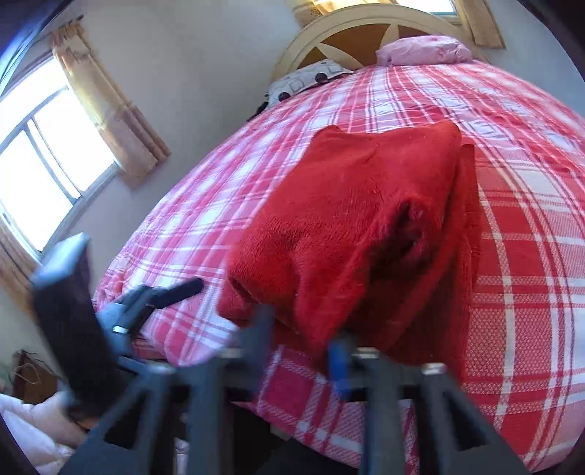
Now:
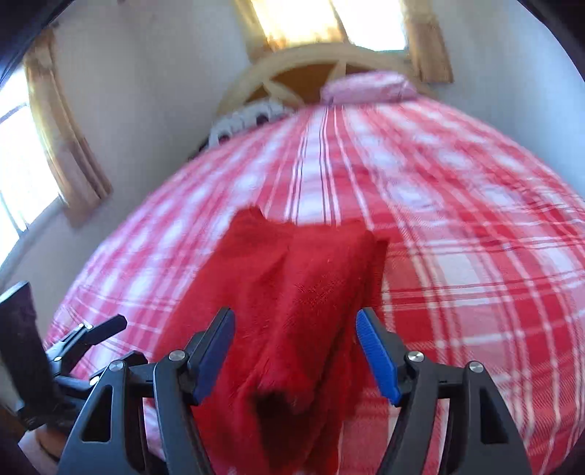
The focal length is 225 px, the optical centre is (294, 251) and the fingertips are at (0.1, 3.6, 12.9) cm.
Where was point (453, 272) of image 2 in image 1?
[534, 183]
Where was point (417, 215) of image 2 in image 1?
[492, 141]
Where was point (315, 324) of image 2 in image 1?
[430, 177]
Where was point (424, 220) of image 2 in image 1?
[500, 146]
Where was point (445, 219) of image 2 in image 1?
[518, 146]
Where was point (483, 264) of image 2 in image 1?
[557, 182]
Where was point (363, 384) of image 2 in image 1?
[477, 270]
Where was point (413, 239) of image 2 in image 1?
[494, 156]
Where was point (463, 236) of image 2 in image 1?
[537, 160]
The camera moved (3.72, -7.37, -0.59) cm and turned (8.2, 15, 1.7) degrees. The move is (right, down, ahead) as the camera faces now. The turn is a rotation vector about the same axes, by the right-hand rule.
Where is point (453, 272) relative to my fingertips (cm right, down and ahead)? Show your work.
Match in image 1: (534, 183)
Lens distortion: too large to triangulate
Depth by eye ≈ 18.4 cm
Right of the camera ≈ 15.9 cm
Down from the camera ≈ 2.1 cm
From the fingertips = (right, down, depth) - fingertips = (15.9, 2.1, 18.4) - (0.1, 3.6, 12.9) = (15.8, -1.5, 5.5) cm
Between the fingers? no
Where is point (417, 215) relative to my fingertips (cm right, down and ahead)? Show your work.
Match in image 1: (492, 141)
Lens distortion: too large to triangulate
Depth by eye ≈ 27.0 cm
Right of the camera ≈ 16.7 cm
Down from the camera ≈ -5.0 cm
From the fingertips = (right, down, depth) - fingertips = (16.7, -5.0, 27.0) - (0.1, 3.6, 12.9) = (16.6, -8.6, 14.1) cm
Between the fingers? no
